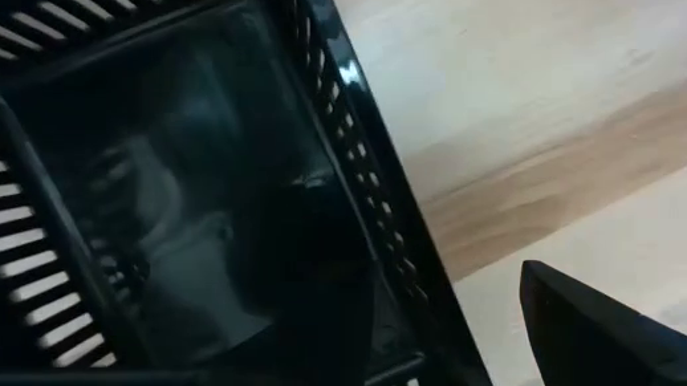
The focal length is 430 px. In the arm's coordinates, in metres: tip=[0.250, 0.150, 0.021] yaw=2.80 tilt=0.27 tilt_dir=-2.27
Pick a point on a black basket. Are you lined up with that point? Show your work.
Black basket: at (186, 224)
Spot straight below the gripper: (426, 252)
Error right in the image ≈ -0.079 m
Error up in the image ≈ 0.010 m
Image right, in the arm's axes = (cos(yaw), sin(yaw)) = (cos(2.80), sin(2.80)) = (-0.942, 0.335)
Image up, in the arm's axes = (-sin(yaw), cos(yaw)) = (-0.335, -0.942)
Move = error right × image right + error up × image up = -0.079 × (-0.942, 0.335) + 0.010 × (-0.335, -0.942) = (0.071, -0.036) m
Target = tip + move = (0.250, 0.150) + (0.071, -0.036) = (0.321, 0.114) m
Distance to move = √(0.071² + (-0.036)²) = 0.080 m
Lined up (within 0.02 m)? 0.080 ≥ 0.02, so no
